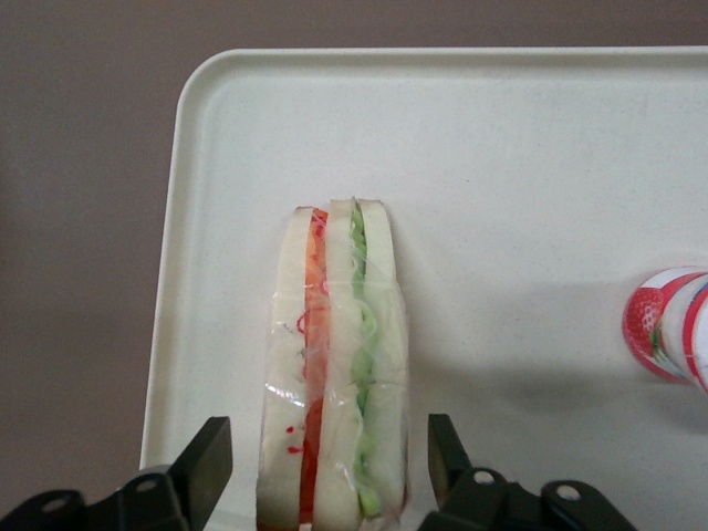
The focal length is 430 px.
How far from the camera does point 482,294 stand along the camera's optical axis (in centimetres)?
20.2

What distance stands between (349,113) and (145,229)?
0.440 feet

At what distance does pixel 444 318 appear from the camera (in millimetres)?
205

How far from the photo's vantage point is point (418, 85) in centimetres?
21.2

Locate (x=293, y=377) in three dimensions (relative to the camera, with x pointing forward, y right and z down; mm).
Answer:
(126, -19, 31)

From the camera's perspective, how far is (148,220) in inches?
9.72

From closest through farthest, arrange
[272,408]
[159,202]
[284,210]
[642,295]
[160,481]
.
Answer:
[160,481]
[272,408]
[642,295]
[284,210]
[159,202]

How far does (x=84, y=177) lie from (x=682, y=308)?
304 millimetres

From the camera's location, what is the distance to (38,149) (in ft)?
0.870

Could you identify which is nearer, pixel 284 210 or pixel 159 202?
pixel 284 210

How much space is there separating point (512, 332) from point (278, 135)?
15.4 centimetres

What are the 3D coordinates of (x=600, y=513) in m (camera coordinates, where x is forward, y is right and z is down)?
(0.088, 0.050, 0.050)

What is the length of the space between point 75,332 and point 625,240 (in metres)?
0.300

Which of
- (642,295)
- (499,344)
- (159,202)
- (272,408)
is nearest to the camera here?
(272,408)

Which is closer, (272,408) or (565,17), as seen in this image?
(272,408)

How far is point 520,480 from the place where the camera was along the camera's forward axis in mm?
195

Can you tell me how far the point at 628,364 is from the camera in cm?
18.7

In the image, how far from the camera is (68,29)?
26.2 centimetres

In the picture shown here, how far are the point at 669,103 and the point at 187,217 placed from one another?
23.9 cm

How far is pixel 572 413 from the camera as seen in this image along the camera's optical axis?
0.627ft

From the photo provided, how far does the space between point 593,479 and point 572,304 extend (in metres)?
0.078

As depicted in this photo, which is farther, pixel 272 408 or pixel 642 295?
pixel 642 295

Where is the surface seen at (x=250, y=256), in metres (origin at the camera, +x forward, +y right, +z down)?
(0.229, -0.057, -0.008)
